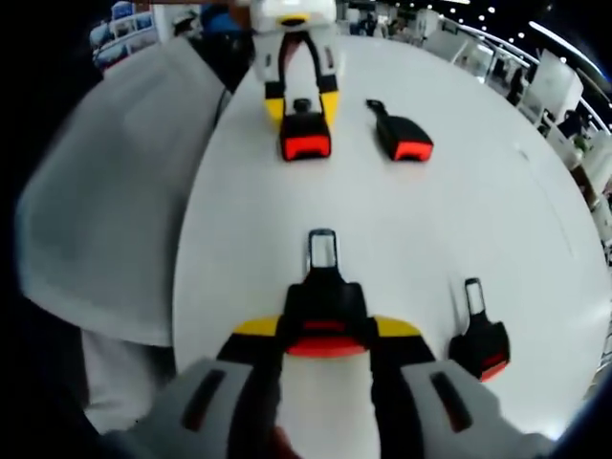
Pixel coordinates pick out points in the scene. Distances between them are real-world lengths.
How long would a straight line from point (x=281, y=142) to point (x=268, y=205) be?
6.8 cm or so.
I'm checking: point (x=281, y=142) further than 10 cm from the camera? True or false?
True.
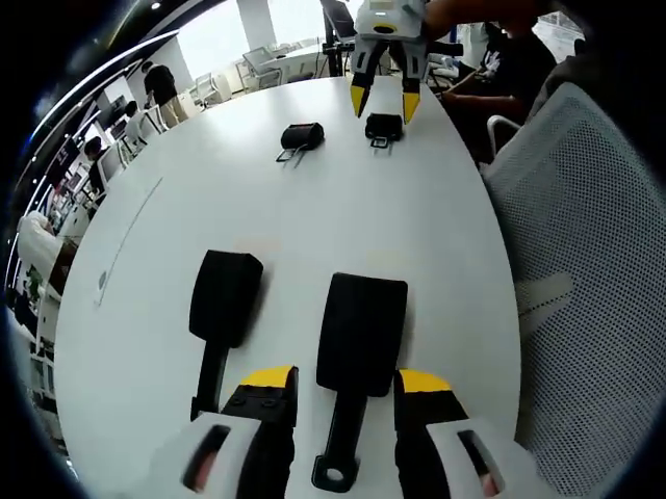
How long would a straight line from point (x=435, y=198) to point (x=493, y=421) be?
20.8 cm or so.
I'm checking: point (x=493, y=421) further than 5 cm from the camera? True or false?
True.
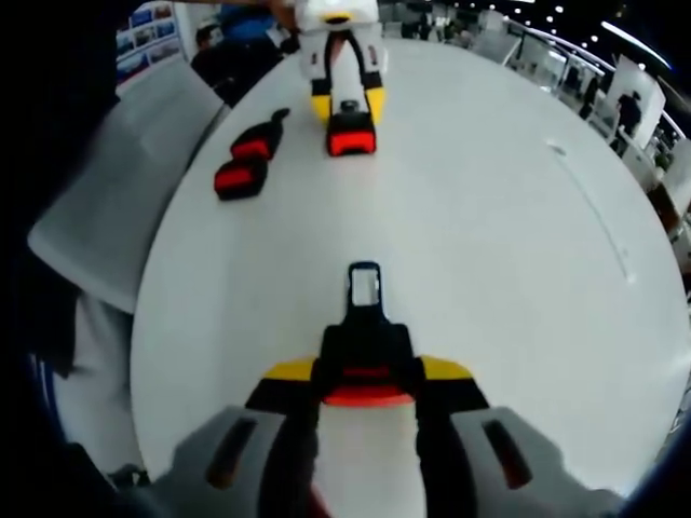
How long would a straight line from point (x=225, y=243) to point (x=269, y=138) be?
12.2 cm or so.
I'm checking: point (x=269, y=138) further than 15 cm from the camera? True or false?
True.
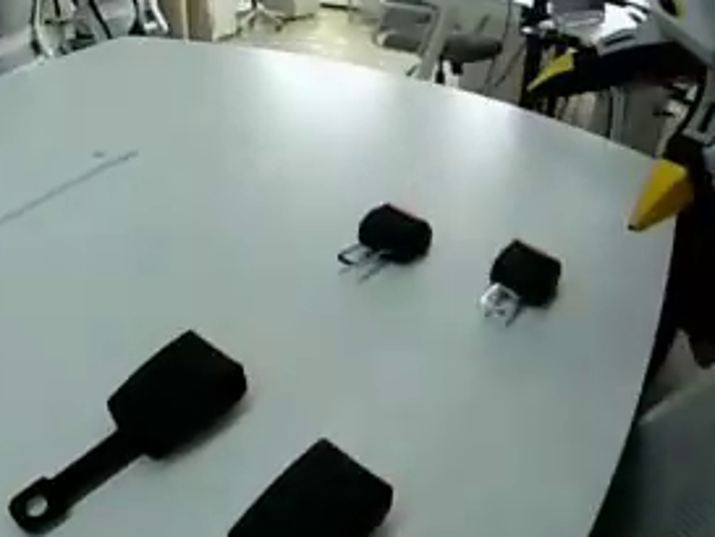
How long would a straight line from point (x=82, y=485) to point (x=284, y=328) be?
17.1 cm or so.
I'm checking: point (x=284, y=328) further than 20 cm from the camera? True or false?
True.
